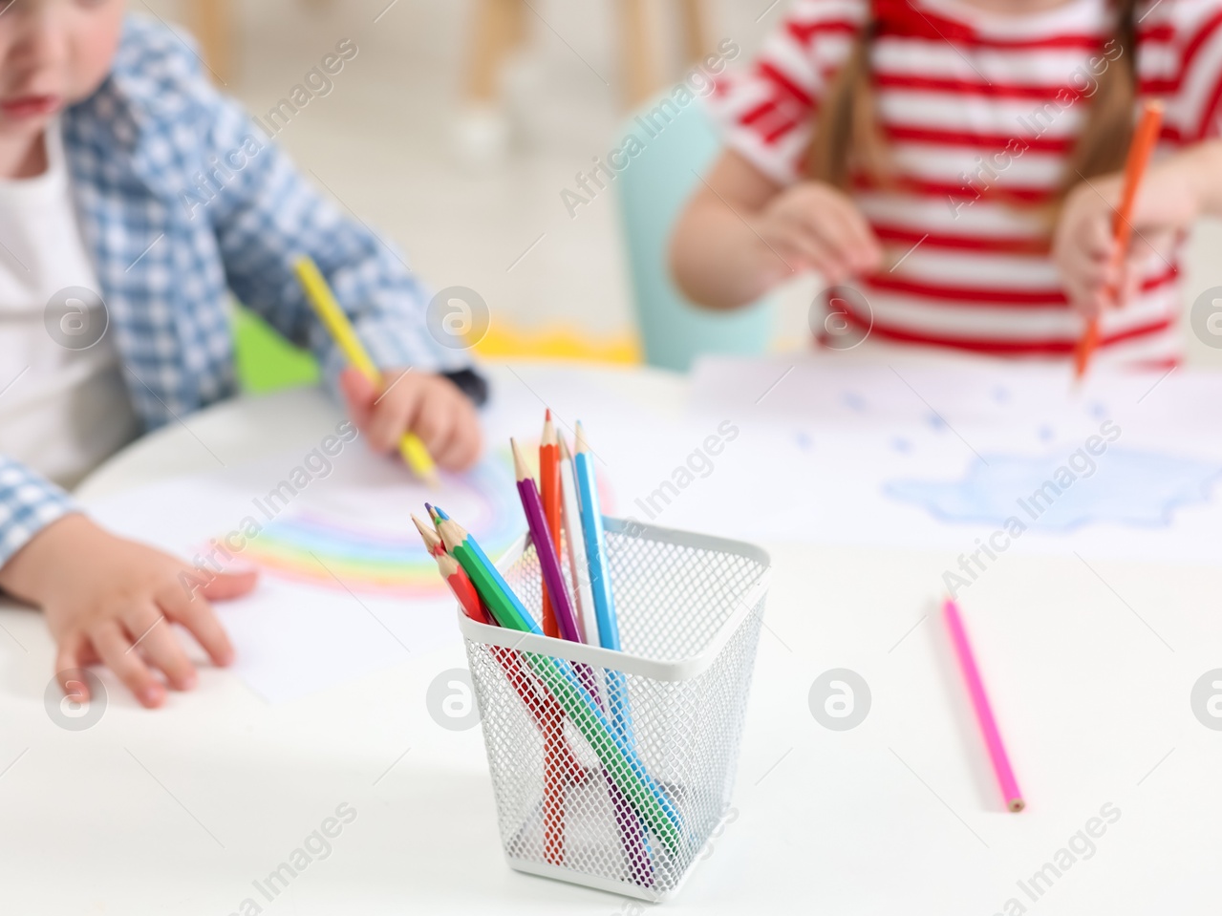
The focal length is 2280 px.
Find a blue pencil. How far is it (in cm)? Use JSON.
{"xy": [600, 575], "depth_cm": 79.7}
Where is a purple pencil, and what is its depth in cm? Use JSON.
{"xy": [573, 634], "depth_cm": 78.5}
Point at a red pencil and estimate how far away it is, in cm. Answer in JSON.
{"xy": [525, 691], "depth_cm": 76.9}
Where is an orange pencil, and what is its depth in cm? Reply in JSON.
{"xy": [1124, 219], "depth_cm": 110.2}
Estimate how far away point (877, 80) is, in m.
1.361
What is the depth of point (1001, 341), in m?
1.363
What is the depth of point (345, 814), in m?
0.826
